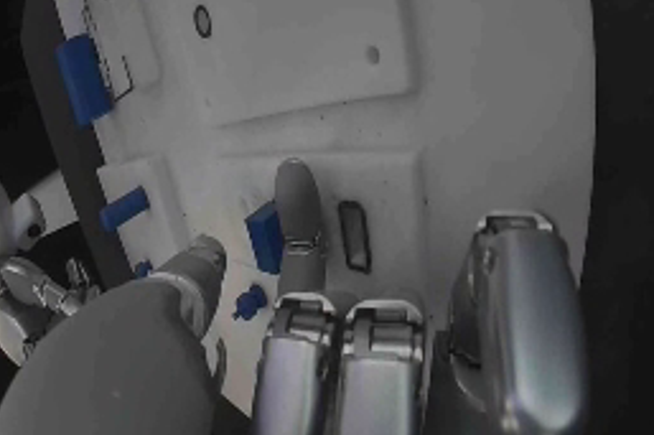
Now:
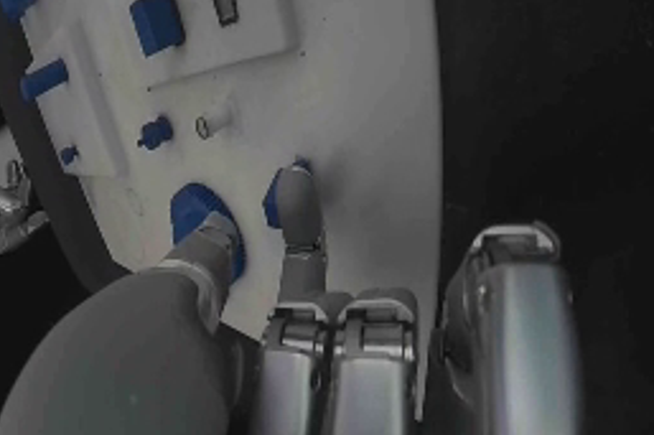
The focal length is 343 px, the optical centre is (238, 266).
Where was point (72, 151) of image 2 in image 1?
[146, 265]
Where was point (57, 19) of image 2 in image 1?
[136, 139]
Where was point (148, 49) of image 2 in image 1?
[265, 266]
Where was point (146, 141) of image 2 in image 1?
[241, 313]
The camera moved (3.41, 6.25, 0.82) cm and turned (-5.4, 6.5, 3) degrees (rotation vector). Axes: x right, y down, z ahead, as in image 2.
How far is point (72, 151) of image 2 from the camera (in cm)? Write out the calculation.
Match in image 1: (146, 265)
Lens distortion: too large to triangulate
Estimated depth ≈ 28.2 cm
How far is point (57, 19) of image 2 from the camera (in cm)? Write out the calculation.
Match in image 1: (136, 139)
Lens distortion: too large to triangulate
Estimated depth ≈ 22.6 cm
